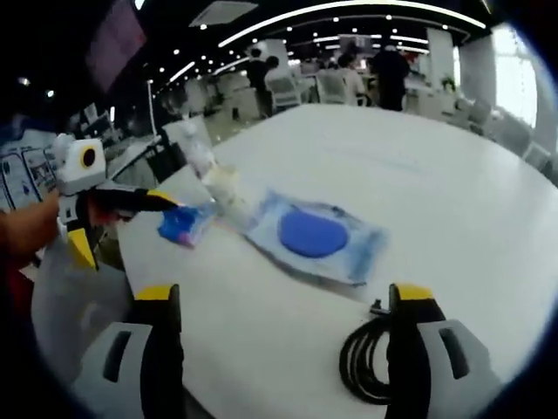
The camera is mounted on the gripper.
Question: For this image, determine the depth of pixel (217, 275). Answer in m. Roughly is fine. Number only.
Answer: 0.25

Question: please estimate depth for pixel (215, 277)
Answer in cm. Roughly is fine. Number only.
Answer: 25

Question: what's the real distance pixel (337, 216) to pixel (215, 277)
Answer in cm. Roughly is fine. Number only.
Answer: 21

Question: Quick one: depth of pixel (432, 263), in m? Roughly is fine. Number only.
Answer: 0.19

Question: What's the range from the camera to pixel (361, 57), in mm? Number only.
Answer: 2133

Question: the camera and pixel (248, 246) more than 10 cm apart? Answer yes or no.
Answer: yes

